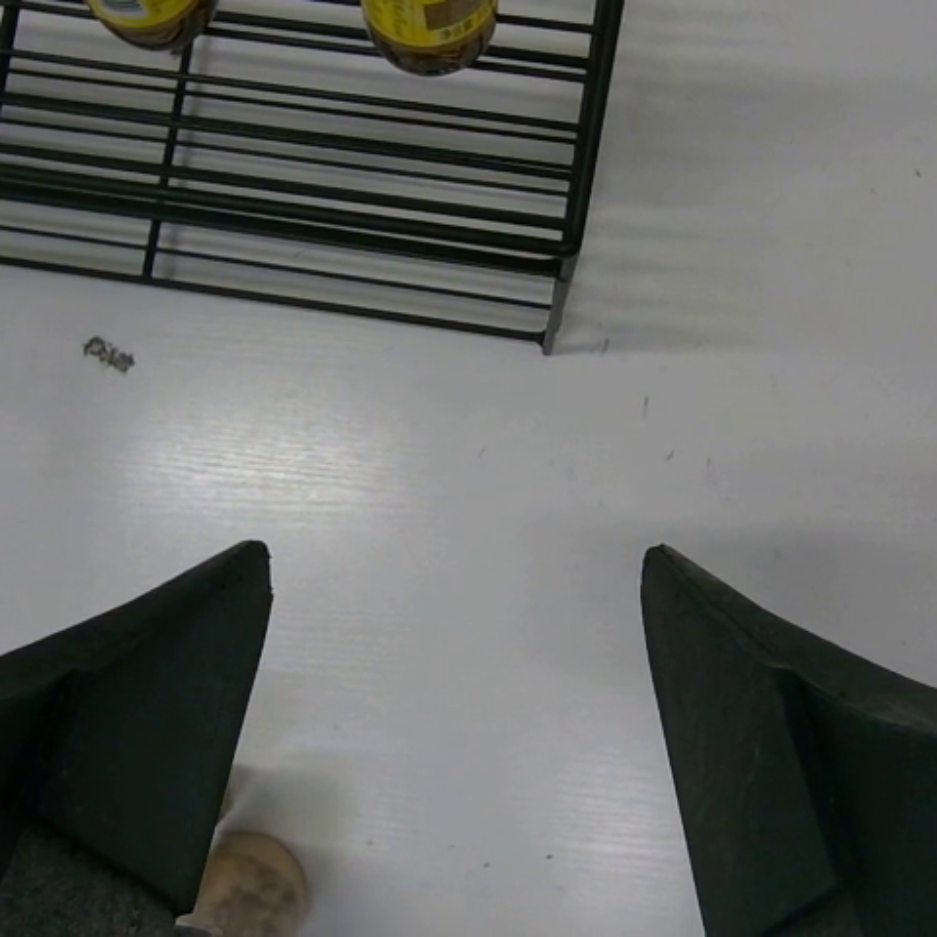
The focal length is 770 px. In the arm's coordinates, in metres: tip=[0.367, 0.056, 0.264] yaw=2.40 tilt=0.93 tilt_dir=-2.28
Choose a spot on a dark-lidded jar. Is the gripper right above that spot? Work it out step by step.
Dark-lidded jar: pixel (428, 38)
Spot straight below the gripper: (498, 529)
Error right in the picture ≈ -0.015 m
Error up in the picture ≈ 0.156 m
Picture right, in the arm's axes = (cos(yaw), sin(yaw)) = (cos(2.40), sin(2.40)) = (-0.737, 0.675)
Picture up, in the arm's axes = (-sin(yaw), cos(yaw)) = (-0.675, -0.737)
Move = error right × picture right + error up × picture up = -0.015 × (-0.737, 0.675) + 0.156 × (-0.675, -0.737) = (-0.094, -0.125) m
Target = tip + move = (0.367, 0.056) + (-0.094, -0.125) = (0.273, -0.069) m
Distance to move = √((-0.094)² + (-0.125)²) = 0.156 m
Lined up (within 0.02 m)? 0.156 ≥ 0.02, so no
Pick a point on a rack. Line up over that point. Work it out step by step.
Rack: pixel (266, 164)
Spot straight below the gripper: (498, 529)
Error right in the picture ≈ -0.123 m
Error up in the picture ≈ 0.192 m
Picture right, in the arm's axes = (cos(yaw), sin(yaw)) = (cos(2.40), sin(2.40)) = (-0.737, 0.675)
Picture up, in the arm's axes = (-sin(yaw), cos(yaw)) = (-0.675, -0.737)
Move = error right × picture right + error up × picture up = -0.123 × (-0.737, 0.675) + 0.192 × (-0.675, -0.737) = (-0.039, -0.225) m
Target = tip + move = (0.367, 0.056) + (-0.039, -0.225) = (0.328, -0.169) m
Distance to move = √((-0.039)² + (-0.225)²) = 0.228 m
Lined up before the move (within 0.02 m)? 0.228 ≥ 0.02, so no
